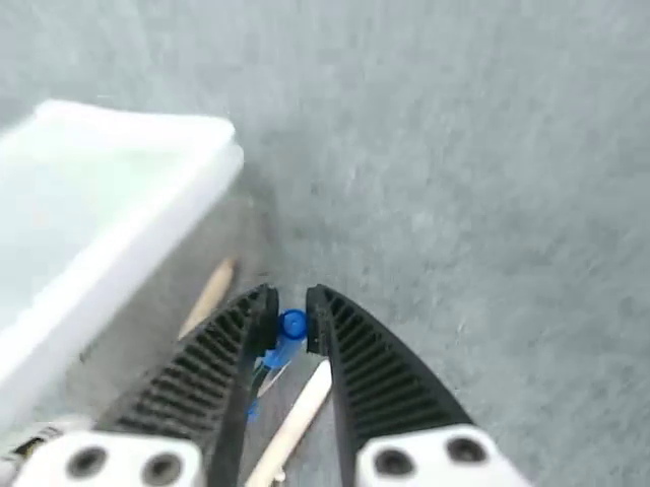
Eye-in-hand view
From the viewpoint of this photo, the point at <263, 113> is 259 mm away.
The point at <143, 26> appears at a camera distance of 265 mm.
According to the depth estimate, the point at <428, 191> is 253 mm from the camera.
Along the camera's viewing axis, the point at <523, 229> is 249 mm out.
